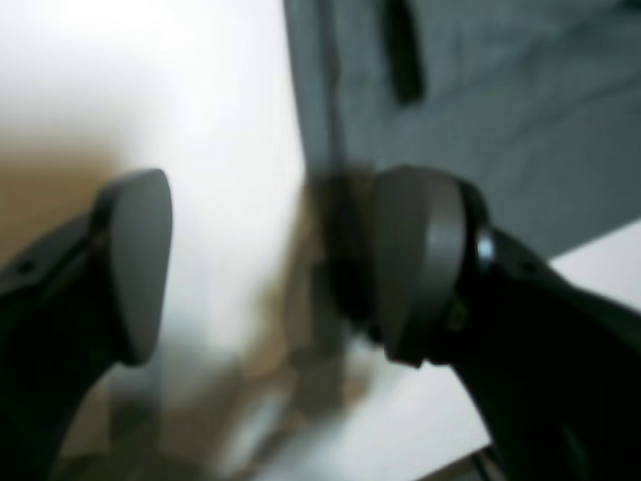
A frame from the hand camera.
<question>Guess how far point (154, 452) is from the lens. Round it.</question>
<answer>~15cm</answer>
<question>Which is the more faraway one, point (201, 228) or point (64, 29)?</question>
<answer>Point (201, 228)</answer>
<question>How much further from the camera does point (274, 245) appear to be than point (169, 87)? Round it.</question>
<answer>~3cm</answer>
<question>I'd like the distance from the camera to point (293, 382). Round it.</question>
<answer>~16cm</answer>
